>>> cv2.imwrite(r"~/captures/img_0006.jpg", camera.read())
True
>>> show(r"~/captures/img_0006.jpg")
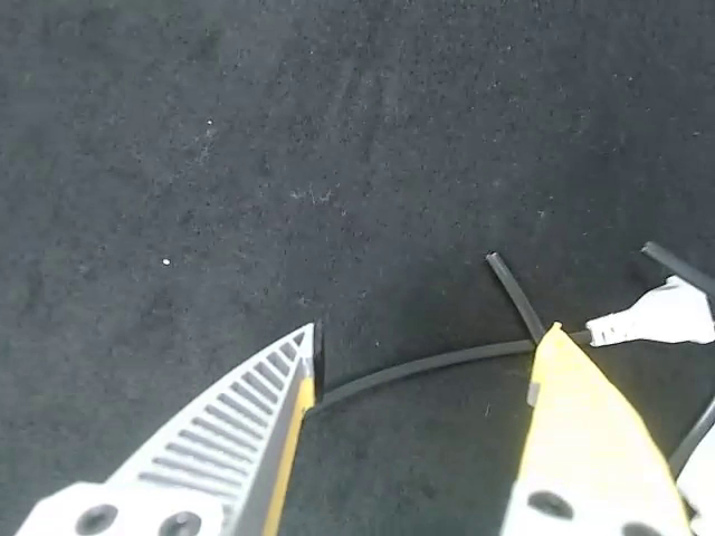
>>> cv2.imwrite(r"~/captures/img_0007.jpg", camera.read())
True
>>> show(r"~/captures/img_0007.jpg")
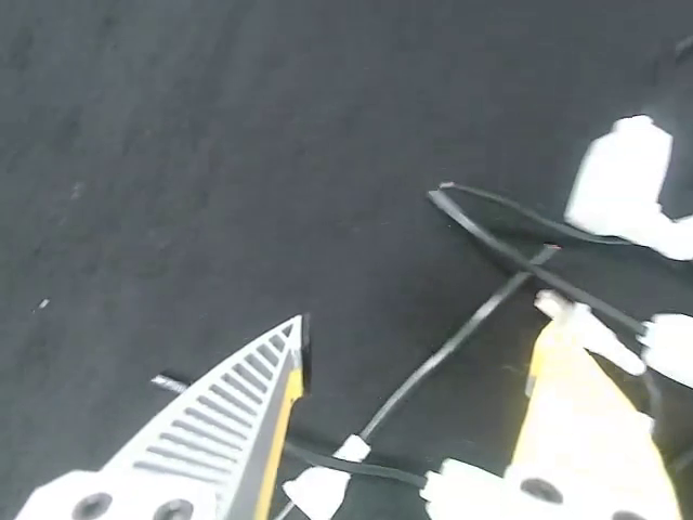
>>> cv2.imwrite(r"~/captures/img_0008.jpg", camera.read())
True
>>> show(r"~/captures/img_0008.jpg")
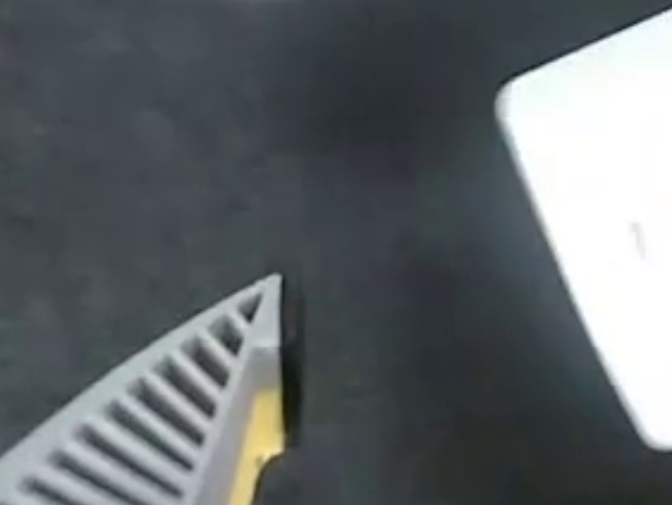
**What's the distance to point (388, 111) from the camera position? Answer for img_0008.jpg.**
The image puts point (388, 111) at a depth of 14.1 centimetres.

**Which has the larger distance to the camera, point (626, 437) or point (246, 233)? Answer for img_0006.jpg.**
Of the pair point (626, 437) and point (246, 233), the one farther out is point (246, 233).

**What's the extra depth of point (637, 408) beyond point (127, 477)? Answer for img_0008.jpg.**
Relative to the camera, point (637, 408) is deeper than point (127, 477) by 4.7 centimetres.

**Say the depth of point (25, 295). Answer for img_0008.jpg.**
The range from the camera to point (25, 295) is 15.1 centimetres.

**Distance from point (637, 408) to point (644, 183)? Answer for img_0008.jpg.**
A string stretched from point (644, 183) to point (637, 408) would measure 3.1 centimetres.

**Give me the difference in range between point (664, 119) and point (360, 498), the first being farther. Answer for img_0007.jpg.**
The distance from the camera to point (664, 119) exceeds that to point (360, 498) by 3.7 centimetres.

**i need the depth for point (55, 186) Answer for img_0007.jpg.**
The camera is separated from point (55, 186) by 21.9 centimetres.

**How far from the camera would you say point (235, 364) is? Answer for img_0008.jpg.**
Measured from the camera, point (235, 364) is 10.8 centimetres away.

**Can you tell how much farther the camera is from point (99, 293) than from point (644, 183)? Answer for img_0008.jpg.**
The front-to-back separation from point (644, 183) back to point (99, 293) is 2.3 centimetres.

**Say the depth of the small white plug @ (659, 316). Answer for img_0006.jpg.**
As far as I can tell, the small white plug @ (659, 316) is 17.4 centimetres from the camera.

